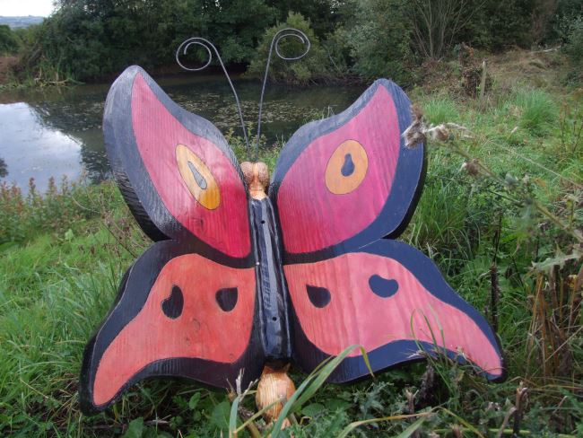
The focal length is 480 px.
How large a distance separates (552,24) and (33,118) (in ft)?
40.9

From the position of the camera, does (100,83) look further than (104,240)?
Yes

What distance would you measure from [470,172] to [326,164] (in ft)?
2.11

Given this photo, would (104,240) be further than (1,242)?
No

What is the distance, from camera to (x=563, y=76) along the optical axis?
757 cm

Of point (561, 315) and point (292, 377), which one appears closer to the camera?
point (561, 315)

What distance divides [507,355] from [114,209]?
12.3 ft

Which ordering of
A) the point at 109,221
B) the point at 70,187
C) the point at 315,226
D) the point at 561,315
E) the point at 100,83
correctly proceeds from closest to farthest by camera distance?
the point at 561,315, the point at 315,226, the point at 109,221, the point at 70,187, the point at 100,83

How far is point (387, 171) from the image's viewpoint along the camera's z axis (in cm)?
121

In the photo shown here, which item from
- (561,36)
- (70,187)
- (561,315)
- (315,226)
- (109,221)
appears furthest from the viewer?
(561,36)

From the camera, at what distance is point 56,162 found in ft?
22.4

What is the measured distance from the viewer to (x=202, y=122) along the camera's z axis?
144 cm

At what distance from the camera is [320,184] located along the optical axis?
4.36ft

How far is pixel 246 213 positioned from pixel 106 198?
375 cm

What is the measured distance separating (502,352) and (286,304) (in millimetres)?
499

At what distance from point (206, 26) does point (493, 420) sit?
1888 cm

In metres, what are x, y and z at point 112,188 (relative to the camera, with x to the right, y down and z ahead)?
(-1.81, -0.30, 4.84)

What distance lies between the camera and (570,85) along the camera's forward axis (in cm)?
703

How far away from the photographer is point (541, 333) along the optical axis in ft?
3.48

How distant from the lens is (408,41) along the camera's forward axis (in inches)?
429

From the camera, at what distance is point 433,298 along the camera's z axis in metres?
1.04

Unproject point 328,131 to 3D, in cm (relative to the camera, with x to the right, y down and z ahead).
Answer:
(11, -26, 140)

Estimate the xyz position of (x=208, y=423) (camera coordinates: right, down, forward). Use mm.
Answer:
(-215, 530, 1240)
